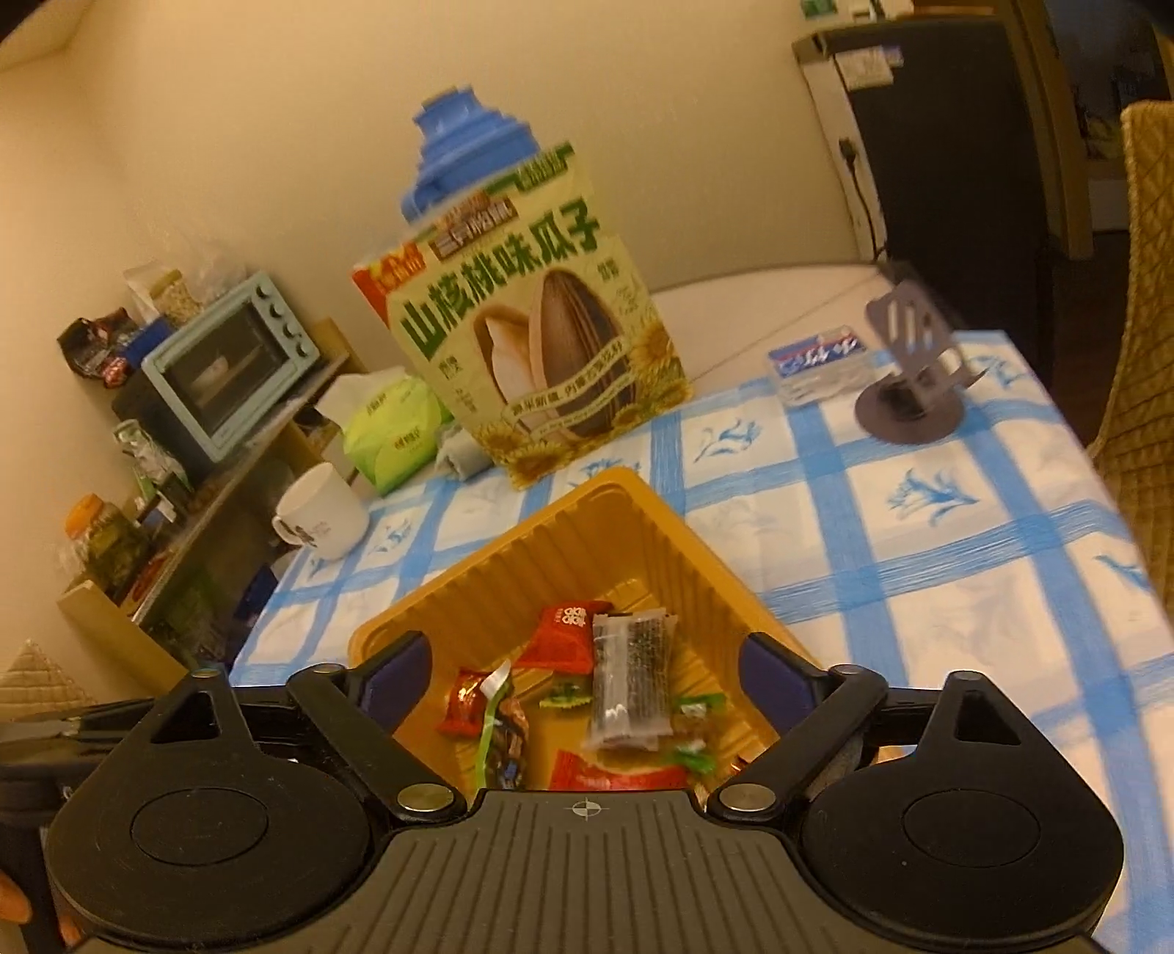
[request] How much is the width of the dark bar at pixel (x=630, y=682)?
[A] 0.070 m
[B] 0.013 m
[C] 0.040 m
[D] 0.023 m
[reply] C
